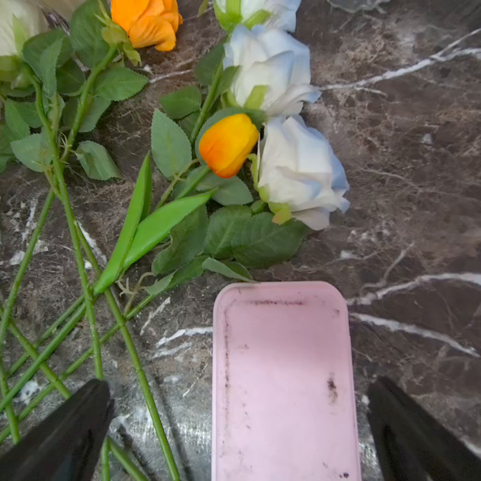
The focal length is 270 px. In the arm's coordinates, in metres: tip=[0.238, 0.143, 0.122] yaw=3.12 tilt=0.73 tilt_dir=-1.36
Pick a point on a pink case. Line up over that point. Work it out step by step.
Pink case: pixel (285, 374)
Going straight down, the gripper lands at: (262, 356)
Offset right in the picture ≈ 0.015 m
Offset up in the picture ≈ -0.010 m
Picture right, in the arm's axes = (cos(yaw), sin(yaw)) = (cos(3.12), sin(3.12)) = (-1.000, 0.022)
Picture up, in the arm's axes = (-sin(yaw), cos(yaw)) = (-0.022, -1.000)
Move = offset right * picture right + offset up * picture up = 0.015 * (-1.000, 0.022) + (-0.010) * (-0.022, -1.000) = (-0.015, 0.010) m
New position = tip + move = (0.238, 0.143) + (-0.015, 0.010) = (0.223, 0.153) m
Distance to move = sqrt((-0.015)^2 + 0.010^2) = 0.018 m
Lined up already (within 0.02 m)? 0.018 < 0.02, so yes
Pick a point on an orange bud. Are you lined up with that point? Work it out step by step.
Orange bud: pixel (227, 143)
Going straight down, the gripper lands at: (262, 356)
Offset right in the picture ≈ -0.019 m
Offset up in the picture ≈ 0.137 m
Picture right, in the arm's axes = (cos(yaw), sin(yaw)) = (cos(3.12), sin(3.12)) = (-1.000, 0.022)
Picture up, in the arm's axes = (-sin(yaw), cos(yaw)) = (-0.022, -1.000)
Move = offset right * picture right + offset up * picture up = -0.019 * (-1.000, 0.022) + 0.137 * (-0.022, -1.000) = (0.016, -0.137) m
New position = tip + move = (0.238, 0.143) + (0.016, -0.137) = (0.254, 0.006) m
Distance to move = sqrt(0.016^2 + (-0.137)^2) = 0.138 m
Lined up (within 0.02 m)? 0.138 >= 0.02, so no
